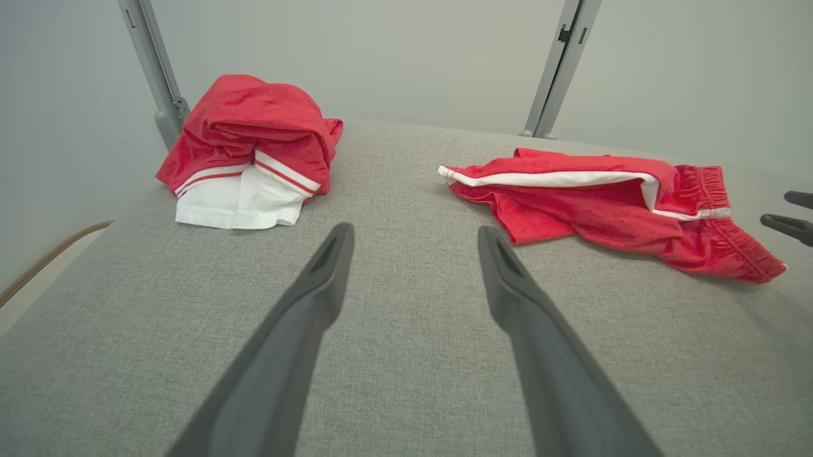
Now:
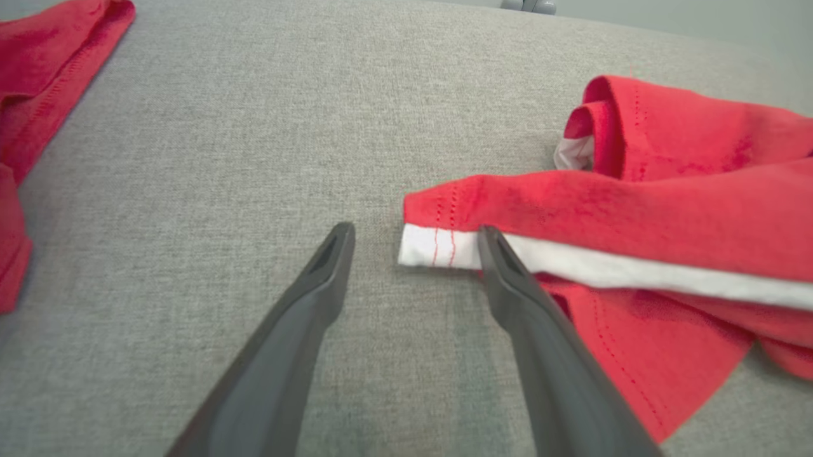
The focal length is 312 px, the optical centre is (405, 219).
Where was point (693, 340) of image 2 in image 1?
[551, 225]
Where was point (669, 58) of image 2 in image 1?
[590, 152]
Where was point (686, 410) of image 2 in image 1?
[544, 241]
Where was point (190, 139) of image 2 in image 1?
[373, 163]
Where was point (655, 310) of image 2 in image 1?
[537, 216]
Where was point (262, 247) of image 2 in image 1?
[400, 190]
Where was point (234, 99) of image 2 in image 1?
[386, 153]
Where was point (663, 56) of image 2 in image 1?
[587, 151]
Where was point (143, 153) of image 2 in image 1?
[358, 165]
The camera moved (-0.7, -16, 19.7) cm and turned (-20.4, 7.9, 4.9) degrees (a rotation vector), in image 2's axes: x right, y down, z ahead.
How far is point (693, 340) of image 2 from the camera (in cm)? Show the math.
Same point in image 1: (551, 225)
Lens distortion: too large to triangulate
Depth ≈ 10.9 cm
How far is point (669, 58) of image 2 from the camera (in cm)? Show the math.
Same point in image 1: (590, 152)
Lens distortion: too large to triangulate
Depth ≈ 23.8 cm
